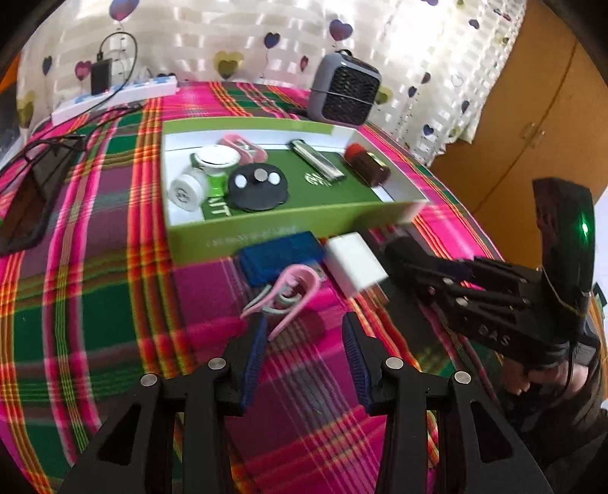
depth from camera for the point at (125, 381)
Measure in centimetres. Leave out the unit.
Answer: 8.1
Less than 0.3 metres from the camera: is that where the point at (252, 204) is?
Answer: yes
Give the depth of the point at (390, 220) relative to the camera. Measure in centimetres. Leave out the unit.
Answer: 21.5
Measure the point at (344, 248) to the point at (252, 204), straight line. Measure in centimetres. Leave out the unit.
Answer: 7.3
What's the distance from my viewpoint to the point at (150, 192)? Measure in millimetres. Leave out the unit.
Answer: 153
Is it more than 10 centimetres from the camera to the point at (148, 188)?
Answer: yes
